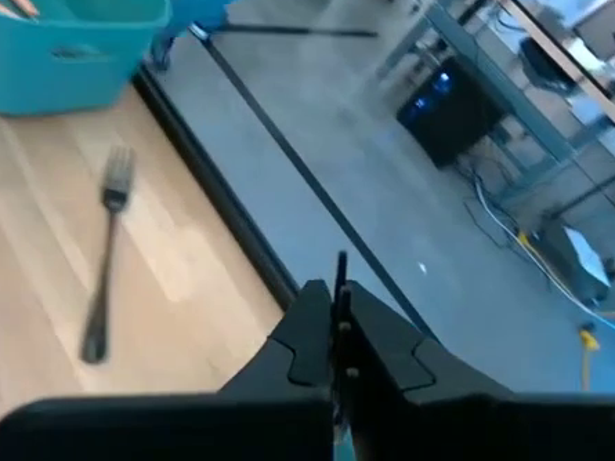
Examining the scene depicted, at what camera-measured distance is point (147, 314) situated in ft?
1.220

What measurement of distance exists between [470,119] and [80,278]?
2.693 metres

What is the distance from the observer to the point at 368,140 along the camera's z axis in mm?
2583

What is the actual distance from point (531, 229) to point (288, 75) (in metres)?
1.896

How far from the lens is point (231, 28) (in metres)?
2.448

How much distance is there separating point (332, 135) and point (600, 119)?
1628 mm

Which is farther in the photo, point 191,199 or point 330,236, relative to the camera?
point 330,236

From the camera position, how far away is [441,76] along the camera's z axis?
8.825 feet

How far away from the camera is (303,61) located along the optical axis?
268.0cm

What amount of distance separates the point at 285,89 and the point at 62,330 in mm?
2237

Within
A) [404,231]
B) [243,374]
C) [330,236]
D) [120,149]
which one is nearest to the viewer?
[243,374]

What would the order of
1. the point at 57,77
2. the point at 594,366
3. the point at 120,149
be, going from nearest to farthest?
the point at 57,77 < the point at 120,149 < the point at 594,366

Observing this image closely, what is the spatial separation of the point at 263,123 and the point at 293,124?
7.45 inches

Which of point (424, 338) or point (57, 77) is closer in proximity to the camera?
point (424, 338)

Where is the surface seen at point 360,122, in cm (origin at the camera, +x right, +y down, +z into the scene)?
(30.0, -62.7, 264.5)

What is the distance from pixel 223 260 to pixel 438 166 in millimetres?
2641

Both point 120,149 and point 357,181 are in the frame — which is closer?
point 120,149

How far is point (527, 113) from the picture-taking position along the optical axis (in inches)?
104.95

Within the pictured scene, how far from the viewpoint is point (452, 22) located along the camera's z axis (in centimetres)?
268.8

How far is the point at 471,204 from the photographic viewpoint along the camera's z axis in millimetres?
2855

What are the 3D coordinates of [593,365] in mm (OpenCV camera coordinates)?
(1598, 755, 2599)

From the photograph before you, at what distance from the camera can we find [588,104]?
2990 millimetres

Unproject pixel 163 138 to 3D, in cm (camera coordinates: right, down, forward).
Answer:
(-15.8, -10.1, 49.1)
